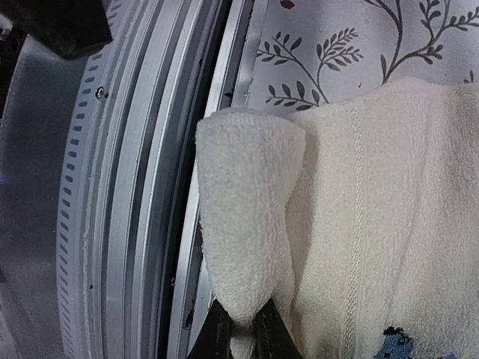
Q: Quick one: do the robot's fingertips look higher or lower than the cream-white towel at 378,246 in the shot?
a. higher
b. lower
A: b
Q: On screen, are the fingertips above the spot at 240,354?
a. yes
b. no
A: a
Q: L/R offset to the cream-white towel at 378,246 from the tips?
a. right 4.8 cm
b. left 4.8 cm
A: a
